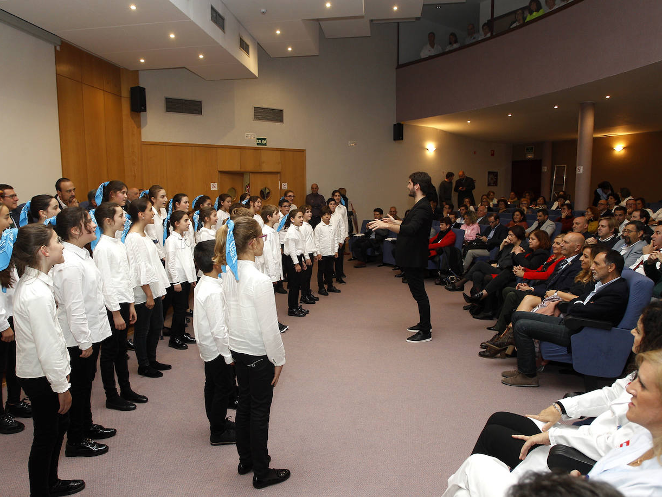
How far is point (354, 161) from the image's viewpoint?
12561 millimetres

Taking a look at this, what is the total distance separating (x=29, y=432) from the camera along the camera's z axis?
123 inches

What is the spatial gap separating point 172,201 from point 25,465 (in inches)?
144

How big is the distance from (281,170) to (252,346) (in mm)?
9308

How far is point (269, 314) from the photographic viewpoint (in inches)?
91.9

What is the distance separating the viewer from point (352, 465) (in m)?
2.75

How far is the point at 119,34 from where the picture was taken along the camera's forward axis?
6.65m

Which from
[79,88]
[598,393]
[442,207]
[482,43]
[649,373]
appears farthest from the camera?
[442,207]

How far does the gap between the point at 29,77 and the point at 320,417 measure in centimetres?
643

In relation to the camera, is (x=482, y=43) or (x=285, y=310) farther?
(x=482, y=43)

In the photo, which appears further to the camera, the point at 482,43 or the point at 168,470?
the point at 482,43

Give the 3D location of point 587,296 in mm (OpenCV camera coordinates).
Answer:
(2121, 397, 3812)

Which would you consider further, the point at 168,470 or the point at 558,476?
the point at 168,470

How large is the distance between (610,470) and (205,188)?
9.74 meters

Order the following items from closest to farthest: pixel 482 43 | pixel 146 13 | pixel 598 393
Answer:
pixel 598 393, pixel 146 13, pixel 482 43

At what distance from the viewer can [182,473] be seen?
2676 mm

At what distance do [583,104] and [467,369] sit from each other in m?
7.76

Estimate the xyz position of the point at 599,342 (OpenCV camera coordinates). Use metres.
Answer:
(2.04, 0.71, 3.50)

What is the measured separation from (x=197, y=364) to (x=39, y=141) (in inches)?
185

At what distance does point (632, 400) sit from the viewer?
58.1 inches

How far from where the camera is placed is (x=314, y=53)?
33.0 ft

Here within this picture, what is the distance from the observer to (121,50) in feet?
24.3

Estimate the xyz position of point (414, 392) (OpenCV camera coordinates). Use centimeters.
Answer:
(69, 119, 377)
